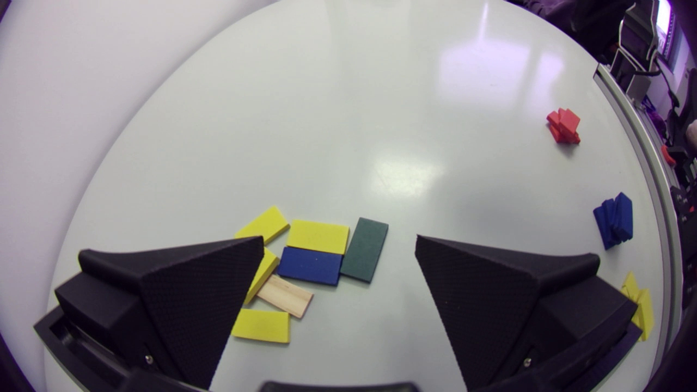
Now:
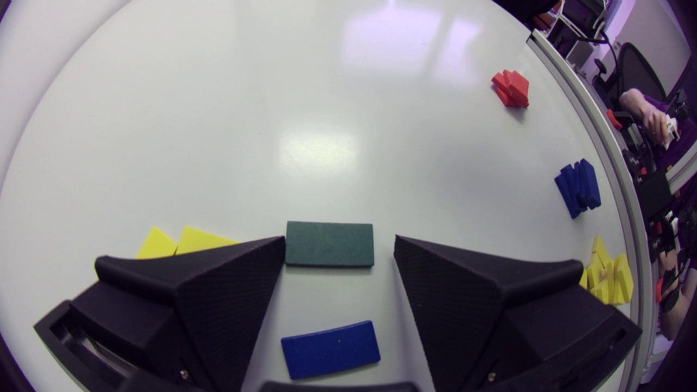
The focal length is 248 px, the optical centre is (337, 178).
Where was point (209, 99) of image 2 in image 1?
[319, 124]
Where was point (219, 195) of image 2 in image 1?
[322, 192]
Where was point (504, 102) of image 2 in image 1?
[556, 138]
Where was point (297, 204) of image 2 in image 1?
[377, 204]
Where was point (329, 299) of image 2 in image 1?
[386, 271]
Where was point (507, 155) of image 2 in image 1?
[550, 186]
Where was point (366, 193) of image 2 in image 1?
[426, 203]
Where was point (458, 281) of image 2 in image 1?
on the gripper
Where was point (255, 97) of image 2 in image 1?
[354, 126]
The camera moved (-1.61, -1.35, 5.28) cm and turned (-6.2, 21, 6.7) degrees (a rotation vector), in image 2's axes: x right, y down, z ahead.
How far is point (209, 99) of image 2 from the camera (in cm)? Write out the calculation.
Same point in image 1: (319, 124)
Lens distortion: too large to triangulate
Depth by eye ~ 15.7 cm
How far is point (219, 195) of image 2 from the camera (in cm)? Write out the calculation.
Same point in image 1: (322, 192)
Lens distortion: too large to triangulate
Depth by eye ~ 12.4 cm
